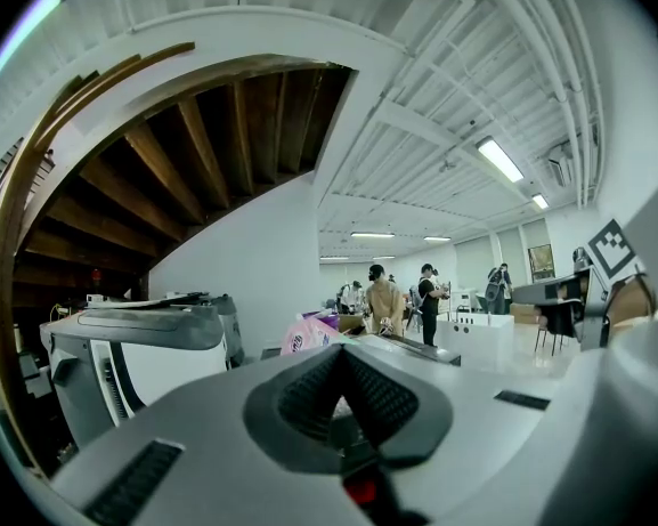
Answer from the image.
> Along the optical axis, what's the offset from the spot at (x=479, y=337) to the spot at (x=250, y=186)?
-0.54 m
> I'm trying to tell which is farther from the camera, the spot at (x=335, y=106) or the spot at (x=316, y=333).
the spot at (x=335, y=106)
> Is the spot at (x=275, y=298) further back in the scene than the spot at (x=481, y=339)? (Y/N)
N
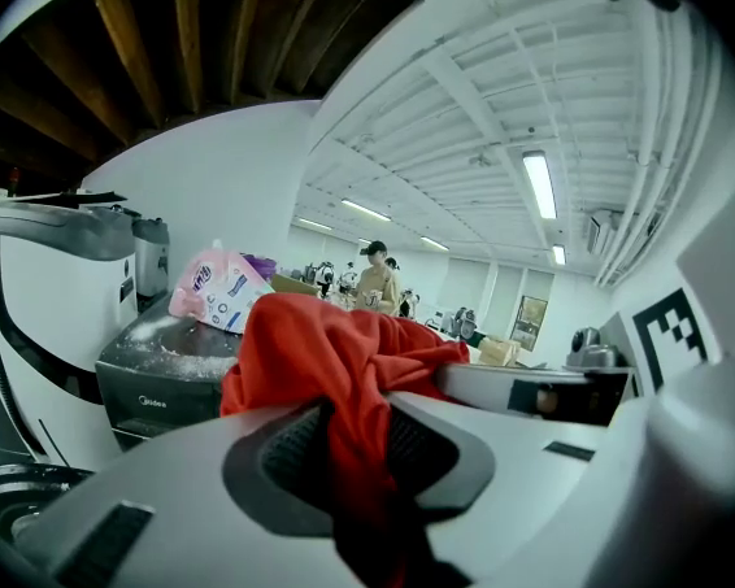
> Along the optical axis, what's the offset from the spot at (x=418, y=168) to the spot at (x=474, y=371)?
-2.25 m
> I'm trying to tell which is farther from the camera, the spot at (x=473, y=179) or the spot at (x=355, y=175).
the spot at (x=355, y=175)
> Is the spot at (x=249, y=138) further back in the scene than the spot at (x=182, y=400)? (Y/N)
Y
